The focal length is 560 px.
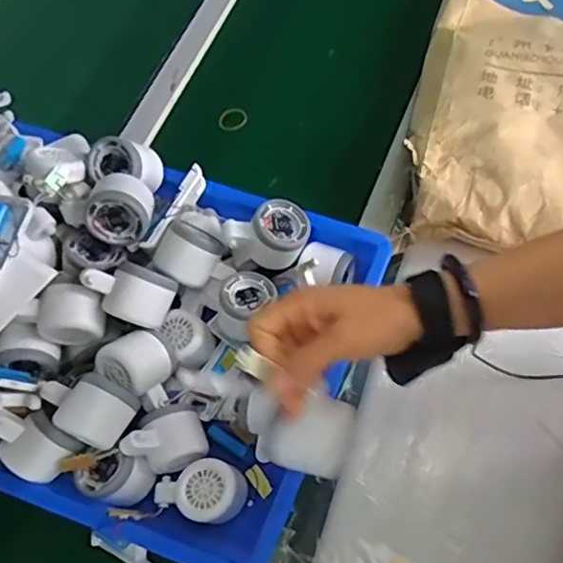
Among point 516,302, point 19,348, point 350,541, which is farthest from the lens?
point 19,348

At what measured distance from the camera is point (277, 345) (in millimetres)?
387

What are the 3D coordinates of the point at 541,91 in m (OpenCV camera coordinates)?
(0.295, -0.215, 0.611)

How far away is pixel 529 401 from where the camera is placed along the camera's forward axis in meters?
0.555

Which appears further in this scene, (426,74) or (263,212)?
(426,74)

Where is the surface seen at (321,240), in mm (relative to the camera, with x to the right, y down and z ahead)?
(48, -43, 621)

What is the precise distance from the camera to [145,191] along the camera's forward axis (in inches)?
24.69

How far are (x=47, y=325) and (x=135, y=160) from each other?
0.189m

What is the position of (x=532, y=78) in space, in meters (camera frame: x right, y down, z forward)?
(0.289, -0.233, 0.621)

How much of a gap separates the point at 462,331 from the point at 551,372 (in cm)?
23.0

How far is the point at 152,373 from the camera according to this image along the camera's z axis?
588 mm

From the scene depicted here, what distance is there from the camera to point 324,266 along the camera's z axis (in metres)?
0.591

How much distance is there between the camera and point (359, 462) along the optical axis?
1.840 ft

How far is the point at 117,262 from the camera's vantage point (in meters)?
0.618

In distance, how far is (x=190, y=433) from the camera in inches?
22.62

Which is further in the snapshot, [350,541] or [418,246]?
[418,246]

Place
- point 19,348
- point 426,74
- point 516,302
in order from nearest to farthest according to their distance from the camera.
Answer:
point 516,302 < point 19,348 < point 426,74

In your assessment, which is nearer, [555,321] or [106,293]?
[555,321]

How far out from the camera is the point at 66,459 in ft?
1.831

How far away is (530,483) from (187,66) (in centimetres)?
69.8

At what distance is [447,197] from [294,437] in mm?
332

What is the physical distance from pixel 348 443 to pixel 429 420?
18.5 centimetres

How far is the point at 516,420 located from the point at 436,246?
21.1 cm
